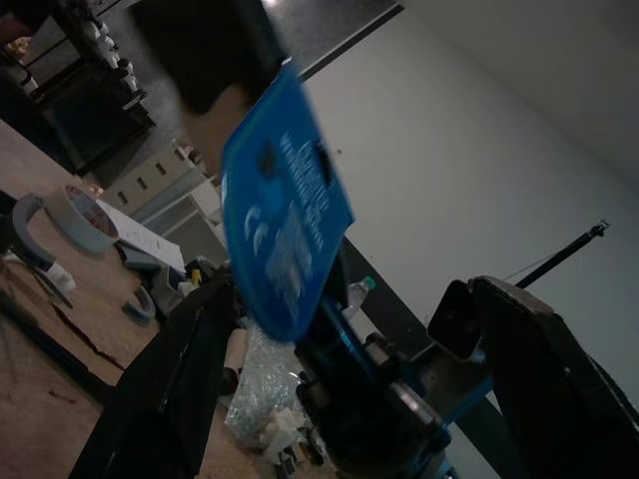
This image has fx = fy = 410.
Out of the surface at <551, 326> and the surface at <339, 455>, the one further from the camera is the surface at <339, 455>.
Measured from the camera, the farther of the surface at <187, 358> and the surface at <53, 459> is the surface at <53, 459>.
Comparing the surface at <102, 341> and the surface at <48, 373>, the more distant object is the surface at <102, 341>.
